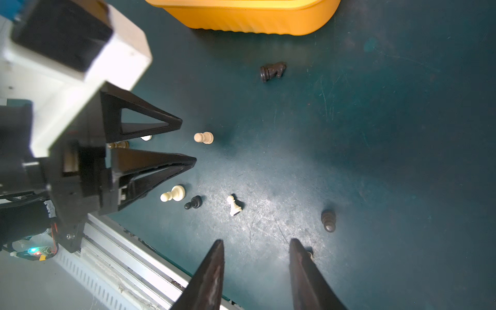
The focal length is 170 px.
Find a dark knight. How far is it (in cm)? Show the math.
Pixel: (272, 71)
Endpoints: (260, 75), (286, 66)
Size in pixels = √((286 − 260)² + (75 − 66)²) = 28 px
Real size ≈ 3.4 cm
Distance from the camera = focal length × real size / size in pixels = 170 × 3.4 / 28 = 20.6 cm
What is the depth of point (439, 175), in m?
0.171
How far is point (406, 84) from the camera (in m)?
0.180
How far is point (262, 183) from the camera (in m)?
0.228
